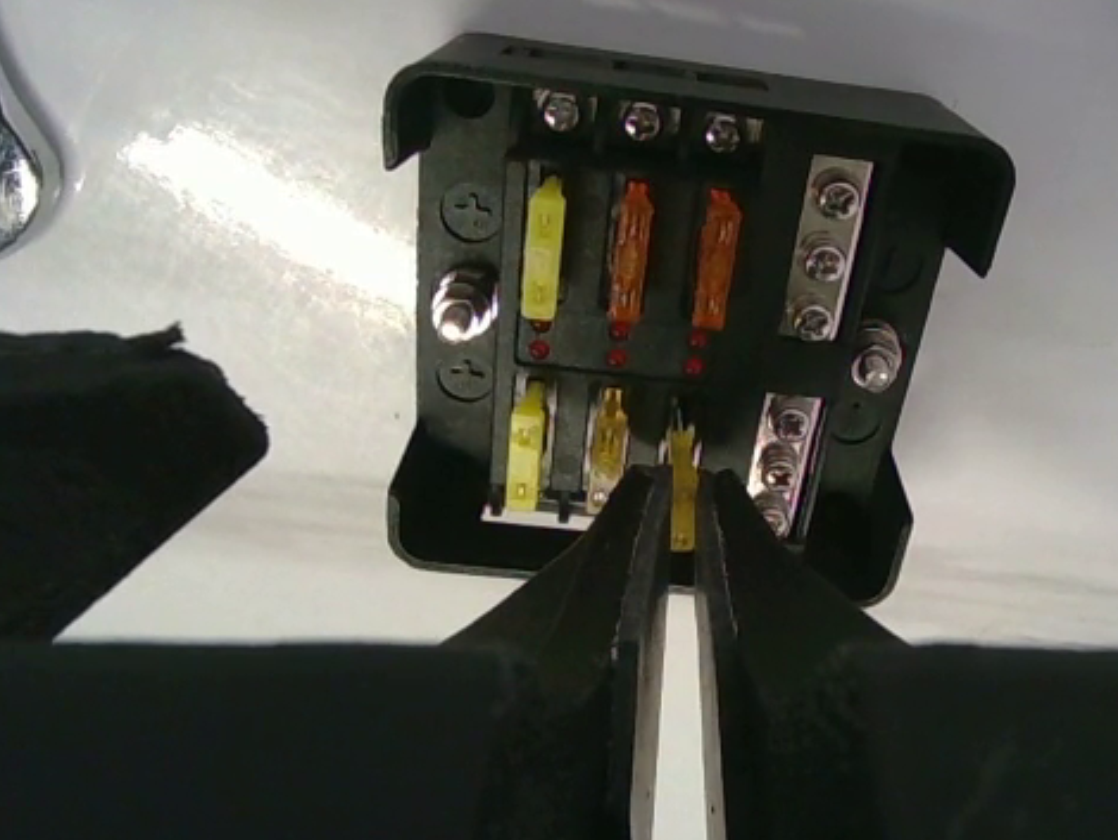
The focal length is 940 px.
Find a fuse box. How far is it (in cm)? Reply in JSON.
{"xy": [679, 260], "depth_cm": 14.1}
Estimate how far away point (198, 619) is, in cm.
20.2
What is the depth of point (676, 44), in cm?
15.2
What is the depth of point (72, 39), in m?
0.148
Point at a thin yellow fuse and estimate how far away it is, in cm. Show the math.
Pixel: (545, 203)
Edges: (537, 320), (548, 178)
Apparent size = √((548 - 537)² + (320 - 178)²) = 142 px
Actual size ≈ 2.2 cm
Depth = focal length · actual size / apparent size = 940 · 2.2 / 142 = 14.6 cm
